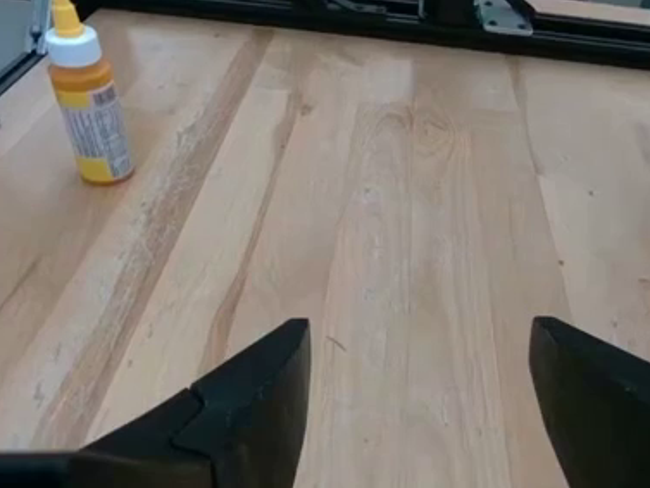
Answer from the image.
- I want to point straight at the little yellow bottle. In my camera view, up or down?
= up
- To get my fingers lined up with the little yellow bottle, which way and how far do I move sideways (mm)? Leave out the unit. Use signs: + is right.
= -173
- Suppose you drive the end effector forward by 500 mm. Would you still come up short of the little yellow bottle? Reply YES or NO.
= NO
